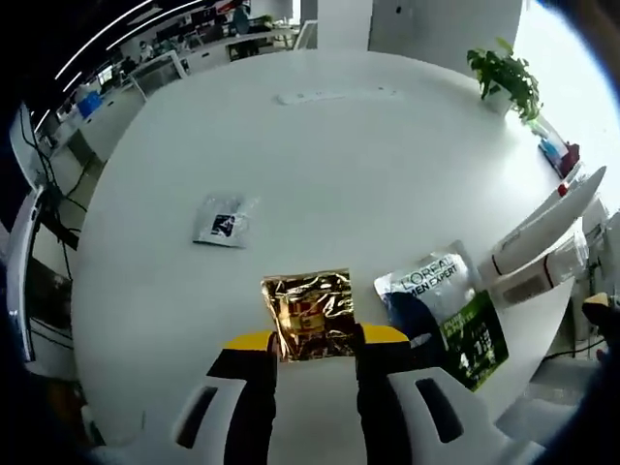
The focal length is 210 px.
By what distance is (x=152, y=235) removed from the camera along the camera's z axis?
0.19 metres

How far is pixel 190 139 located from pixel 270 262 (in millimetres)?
269

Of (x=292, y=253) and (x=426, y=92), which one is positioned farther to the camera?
(x=426, y=92)

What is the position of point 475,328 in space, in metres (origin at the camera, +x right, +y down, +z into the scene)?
(0.156, 0.093, 0.136)

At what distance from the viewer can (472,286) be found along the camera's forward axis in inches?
6.24

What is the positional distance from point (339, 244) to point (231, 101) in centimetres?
38.2

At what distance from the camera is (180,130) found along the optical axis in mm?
297

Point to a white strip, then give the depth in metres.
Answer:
[334,95], 0.342 metres

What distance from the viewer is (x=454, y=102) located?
1.343 feet

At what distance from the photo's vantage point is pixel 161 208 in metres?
0.21

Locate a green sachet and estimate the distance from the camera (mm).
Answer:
(475, 339), 131 mm

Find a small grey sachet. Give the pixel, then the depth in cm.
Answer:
(225, 220), 19.6 cm

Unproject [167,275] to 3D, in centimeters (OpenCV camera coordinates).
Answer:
(-15.0, 4.4, 16.6)

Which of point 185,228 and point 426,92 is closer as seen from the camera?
point 185,228

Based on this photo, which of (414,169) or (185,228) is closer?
(185,228)

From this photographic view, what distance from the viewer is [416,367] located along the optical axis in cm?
5.8

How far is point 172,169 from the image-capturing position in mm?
241

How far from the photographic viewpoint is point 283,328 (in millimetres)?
123

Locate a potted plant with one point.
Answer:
(506, 77)

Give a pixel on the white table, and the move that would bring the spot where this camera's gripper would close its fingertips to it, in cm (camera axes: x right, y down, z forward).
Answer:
(320, 165), offset (0.9, -13.0, 11.0)

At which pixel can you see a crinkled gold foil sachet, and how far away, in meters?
(308, 315), 0.128 meters

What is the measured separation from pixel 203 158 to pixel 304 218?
0.591ft
